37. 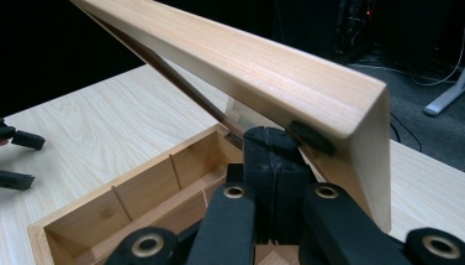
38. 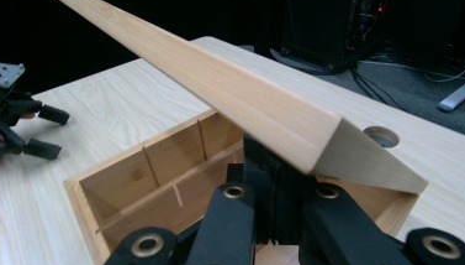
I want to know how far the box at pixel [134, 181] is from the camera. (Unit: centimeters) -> Approx. 30.6 centimeters
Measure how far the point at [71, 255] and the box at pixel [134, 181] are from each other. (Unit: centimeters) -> Approx. 9.6 centimeters
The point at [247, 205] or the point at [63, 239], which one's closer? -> The point at [247, 205]
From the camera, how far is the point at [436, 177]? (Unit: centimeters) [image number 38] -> Approx. 31.6 centimeters
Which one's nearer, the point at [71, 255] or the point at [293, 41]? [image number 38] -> The point at [71, 255]
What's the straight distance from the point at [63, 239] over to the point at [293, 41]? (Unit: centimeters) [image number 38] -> Approx. 179.3 centimeters
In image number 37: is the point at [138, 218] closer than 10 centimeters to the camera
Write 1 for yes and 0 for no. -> 0
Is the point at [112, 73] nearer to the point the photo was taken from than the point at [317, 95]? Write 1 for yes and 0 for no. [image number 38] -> 0
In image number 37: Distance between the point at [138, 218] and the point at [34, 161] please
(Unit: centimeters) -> Approx. 24.7 centimeters
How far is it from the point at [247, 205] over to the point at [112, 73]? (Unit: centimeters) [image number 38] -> Approx. 64.3 centimeters
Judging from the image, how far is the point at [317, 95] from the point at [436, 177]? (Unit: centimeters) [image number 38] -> Approx. 22.4 centimeters
